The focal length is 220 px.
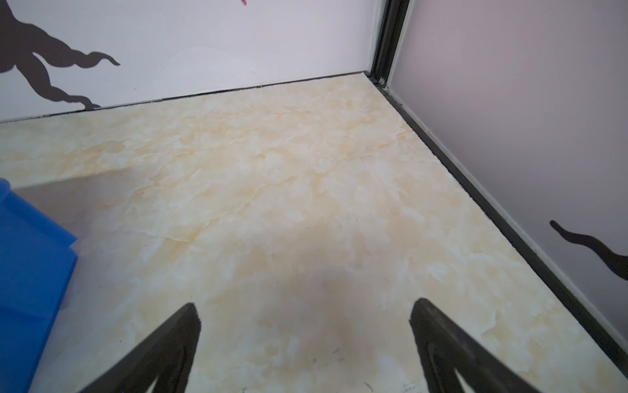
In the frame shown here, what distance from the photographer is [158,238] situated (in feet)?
0.741

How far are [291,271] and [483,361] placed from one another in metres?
0.159

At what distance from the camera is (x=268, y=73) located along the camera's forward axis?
1.434ft

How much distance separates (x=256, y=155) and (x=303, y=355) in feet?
0.711

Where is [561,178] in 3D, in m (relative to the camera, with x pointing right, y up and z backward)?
(0.271, 0.008, -0.233)

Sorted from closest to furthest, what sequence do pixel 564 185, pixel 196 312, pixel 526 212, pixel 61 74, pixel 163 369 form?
pixel 163 369 < pixel 196 312 < pixel 564 185 < pixel 526 212 < pixel 61 74

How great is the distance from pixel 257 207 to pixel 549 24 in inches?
13.75

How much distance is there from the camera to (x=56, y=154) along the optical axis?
0.992ft

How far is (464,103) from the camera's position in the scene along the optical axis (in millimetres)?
321

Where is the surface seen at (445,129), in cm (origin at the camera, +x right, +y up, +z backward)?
(22.9, 8.9, -36.0)

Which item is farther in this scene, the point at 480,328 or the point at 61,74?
the point at 61,74

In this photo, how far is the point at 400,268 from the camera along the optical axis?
206 millimetres

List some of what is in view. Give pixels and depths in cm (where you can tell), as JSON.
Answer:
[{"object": "blue bin", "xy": [30, 259]}, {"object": "marbled table", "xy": [271, 204], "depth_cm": 25.1}]

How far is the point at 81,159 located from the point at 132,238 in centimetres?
16.3

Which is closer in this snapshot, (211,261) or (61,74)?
(211,261)

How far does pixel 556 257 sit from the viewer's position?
9.70 inches

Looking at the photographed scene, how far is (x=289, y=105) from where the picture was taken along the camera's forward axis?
0.369 metres

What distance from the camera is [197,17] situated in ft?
1.182
